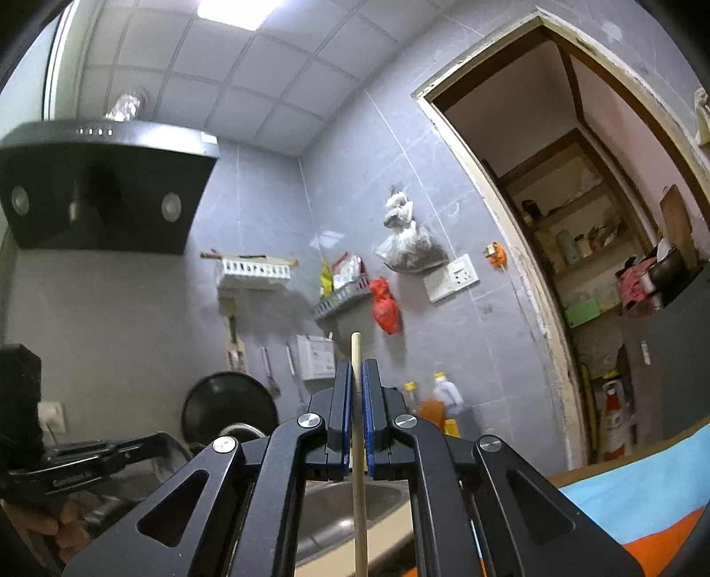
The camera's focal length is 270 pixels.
**Question:** dist the wooden chopstick at pixel (359, 497) to point (182, 324) in m? No need to be exact. Format: JSON
**Answer:** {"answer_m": 0.85}

**Question:** Estimate the distance from the camera to the wooden chopstick at pixel (359, 497). [m] No need to be exact. Format: JSON
**Answer:** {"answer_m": 0.09}

**Question:** In this picture, how far from the camera is point (292, 282) in m? No need to be exact. Format: JSON
**Answer:** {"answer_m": 1.10}

